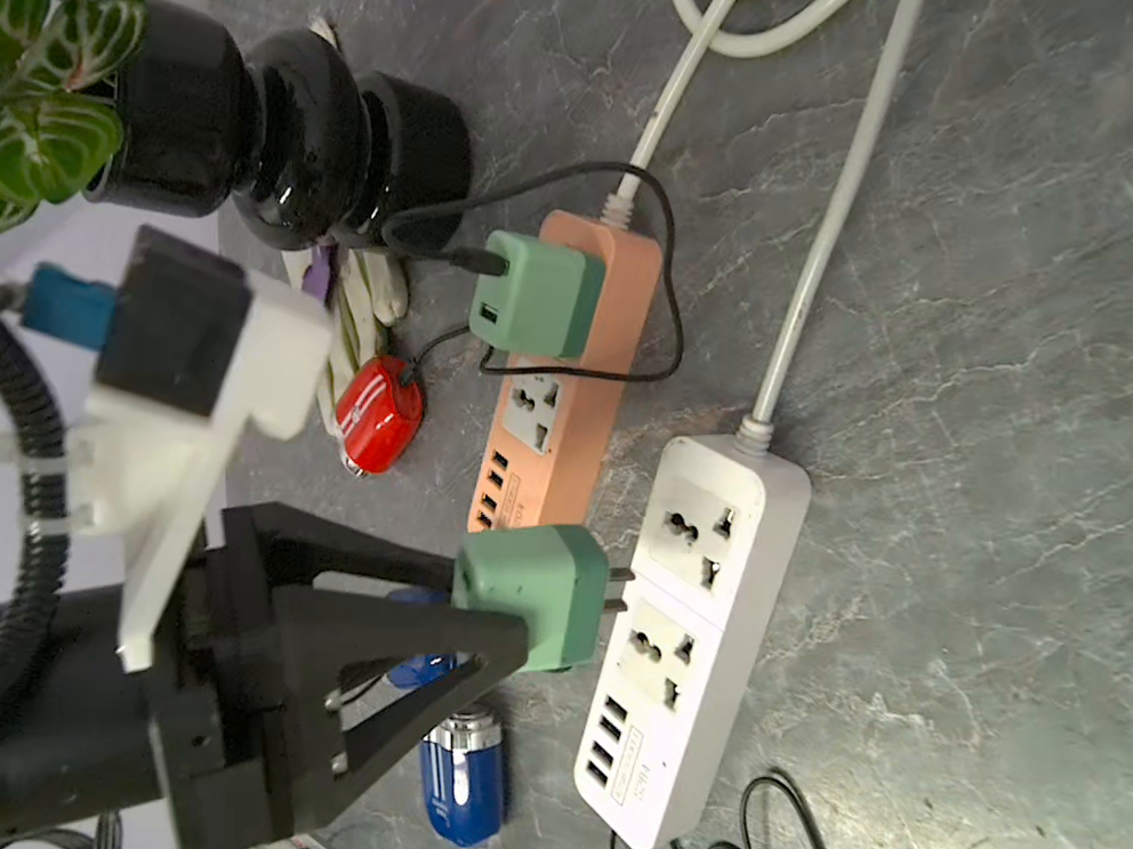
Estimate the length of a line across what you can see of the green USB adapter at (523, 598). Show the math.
True size ≈ 4.8 cm
Edges: (451, 598), (605, 598)
Apparent size = 605 − 451 = 154 px
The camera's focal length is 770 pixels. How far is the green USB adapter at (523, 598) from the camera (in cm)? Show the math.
Depth = focal length × true size ÷ apparent size = 770 × 4.8 ÷ 154 = 24.0 cm
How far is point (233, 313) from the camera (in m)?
0.165
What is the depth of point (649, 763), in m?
0.310
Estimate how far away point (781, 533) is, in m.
0.281
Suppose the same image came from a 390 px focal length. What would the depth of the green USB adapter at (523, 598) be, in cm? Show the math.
Depth = focal length × true size ÷ apparent size = 390 × 4.8 ÷ 154 = 12.2 cm
